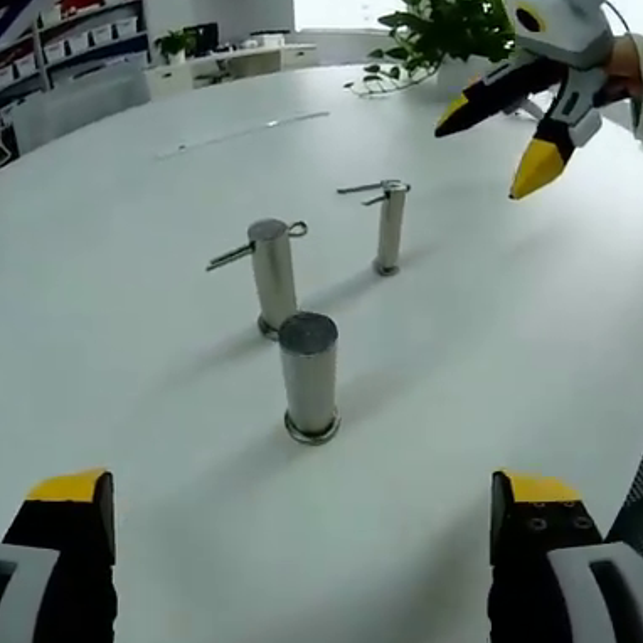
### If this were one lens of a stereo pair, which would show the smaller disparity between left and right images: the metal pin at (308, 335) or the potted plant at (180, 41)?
the potted plant

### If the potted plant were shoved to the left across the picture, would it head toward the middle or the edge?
the edge

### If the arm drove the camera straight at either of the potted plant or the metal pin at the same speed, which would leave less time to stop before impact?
the metal pin

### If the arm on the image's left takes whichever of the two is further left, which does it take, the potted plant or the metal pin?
the potted plant

